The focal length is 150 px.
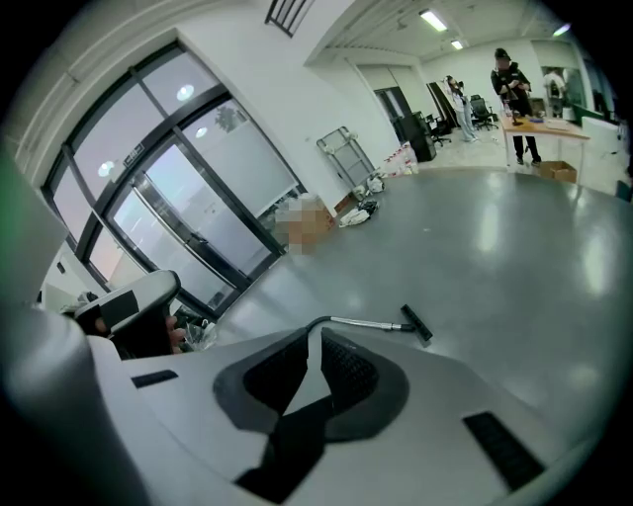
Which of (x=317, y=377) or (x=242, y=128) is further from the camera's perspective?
(x=242, y=128)

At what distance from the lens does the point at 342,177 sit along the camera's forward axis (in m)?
2.07

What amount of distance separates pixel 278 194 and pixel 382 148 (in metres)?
2.13

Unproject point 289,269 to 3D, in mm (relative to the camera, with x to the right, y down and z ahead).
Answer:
(-334, 197, 1934)

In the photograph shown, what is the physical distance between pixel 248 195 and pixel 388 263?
1968 millimetres

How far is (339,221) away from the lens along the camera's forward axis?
2090 millimetres

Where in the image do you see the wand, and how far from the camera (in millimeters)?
(372, 323), 821 millimeters

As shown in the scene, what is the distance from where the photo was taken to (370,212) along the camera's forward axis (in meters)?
1.74

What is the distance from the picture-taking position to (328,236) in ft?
6.46

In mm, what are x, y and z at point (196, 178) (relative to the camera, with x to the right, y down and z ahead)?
(-1561, -1001, 1551)

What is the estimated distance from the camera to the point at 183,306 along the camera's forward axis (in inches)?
70.38

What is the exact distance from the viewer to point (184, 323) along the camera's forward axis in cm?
172.5

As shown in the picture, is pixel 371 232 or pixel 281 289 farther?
pixel 281 289

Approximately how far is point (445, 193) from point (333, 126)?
72.31 inches

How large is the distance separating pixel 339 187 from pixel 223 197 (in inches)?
67.00

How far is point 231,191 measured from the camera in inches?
70.34

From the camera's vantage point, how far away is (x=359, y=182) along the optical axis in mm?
2156

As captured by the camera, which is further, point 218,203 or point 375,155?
point 375,155
